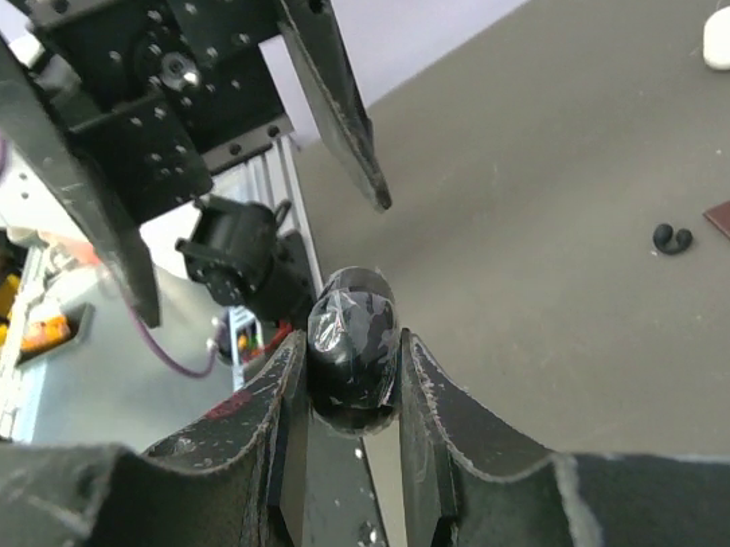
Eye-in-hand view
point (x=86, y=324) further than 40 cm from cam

yes

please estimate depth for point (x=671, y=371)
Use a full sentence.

Looking through the camera, point (x=671, y=371) is about 36 cm away.

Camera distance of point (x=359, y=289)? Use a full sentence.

The scene depth at point (x=359, y=289) is 14 cm.

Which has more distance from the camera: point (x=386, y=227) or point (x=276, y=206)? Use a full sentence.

When point (x=276, y=206) and point (x=386, y=227) are compared by camera distance, the farther is point (x=276, y=206).

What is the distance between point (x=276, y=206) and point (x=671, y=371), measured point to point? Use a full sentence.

The vector from point (x=276, y=206) to point (x=671, y=371) has a length of 50 cm.

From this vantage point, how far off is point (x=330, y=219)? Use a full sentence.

By my estimate, point (x=330, y=219) is 64 cm from the camera.

